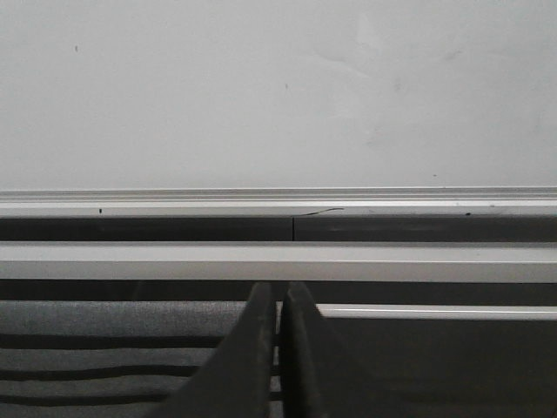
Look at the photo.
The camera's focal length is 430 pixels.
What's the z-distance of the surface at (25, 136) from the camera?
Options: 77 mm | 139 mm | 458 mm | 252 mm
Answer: 252 mm
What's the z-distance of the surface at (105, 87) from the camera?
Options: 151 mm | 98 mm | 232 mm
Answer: 232 mm
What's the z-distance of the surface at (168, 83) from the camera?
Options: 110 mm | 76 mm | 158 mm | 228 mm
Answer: 228 mm
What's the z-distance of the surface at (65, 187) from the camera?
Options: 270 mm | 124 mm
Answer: 270 mm
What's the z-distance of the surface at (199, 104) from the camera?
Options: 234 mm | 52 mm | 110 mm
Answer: 234 mm
